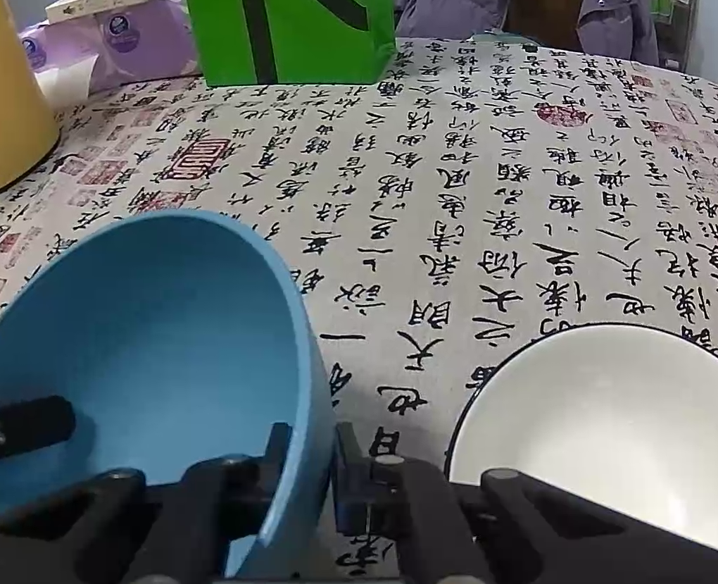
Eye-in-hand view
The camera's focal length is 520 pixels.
Tell me the distance from the viewpoint to the spot at pixel x=578, y=304. Use cm. Roughly is fine. 25cm
Which of the spot at pixel x=545, y=163 and the spot at pixel x=215, y=427 is the camera farther from? the spot at pixel x=545, y=163
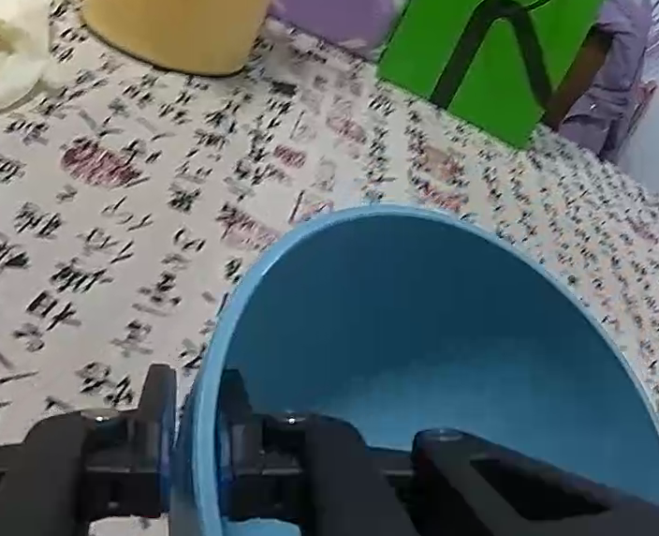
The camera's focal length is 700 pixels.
Tell me the distance from the viewpoint to the spot at pixel x=300, y=51. Use cm. Roughly is fine. 65cm
Which of the spot at pixel x=63, y=89 and the spot at pixel x=424, y=320 is the camera farther from? the spot at pixel x=63, y=89
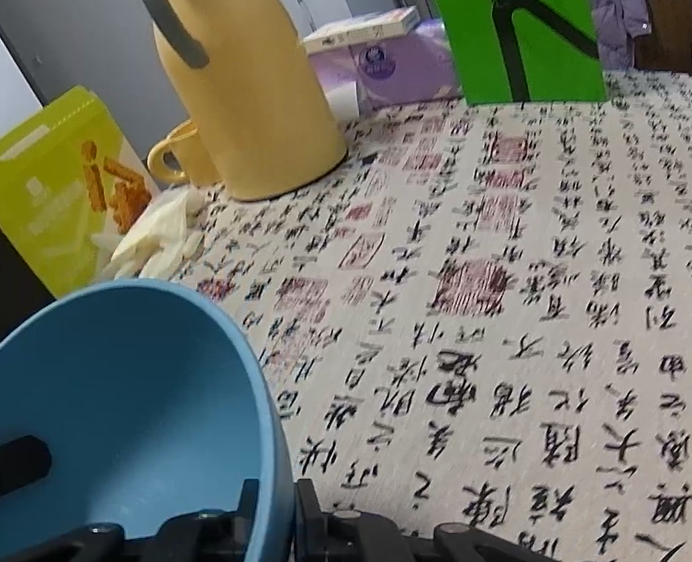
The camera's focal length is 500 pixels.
Tell me the distance from the viewpoint to the spot at pixel x=414, y=472. Use cm. Roughly is fine. 23cm
Which of the spot at pixel x=357, y=186 and the spot at pixel x=660, y=241 is the camera farther from? the spot at pixel x=357, y=186
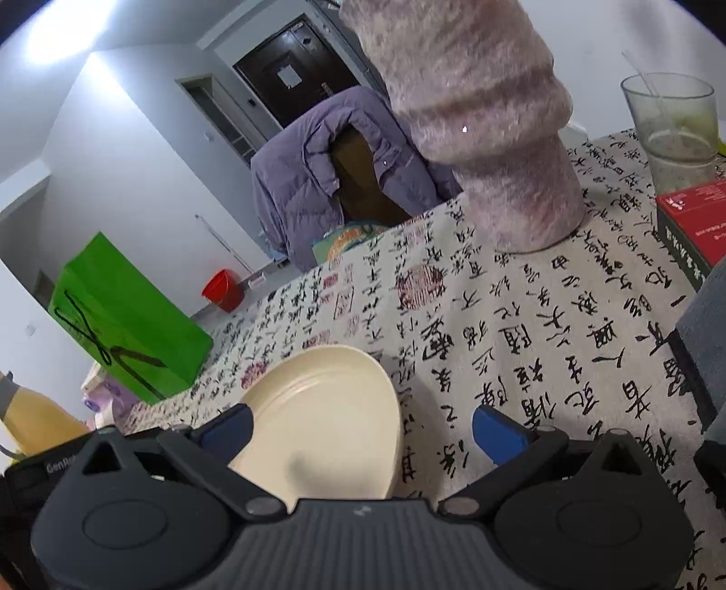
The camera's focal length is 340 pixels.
Tell me the distance from the viewpoint to the spot at pixel x=468, y=443. Use cm. Roughly is fine. 19cm
Which of the spot at pixel x=203, y=363 and the spot at pixel x=586, y=405 is the camera farther from? the spot at pixel x=203, y=363
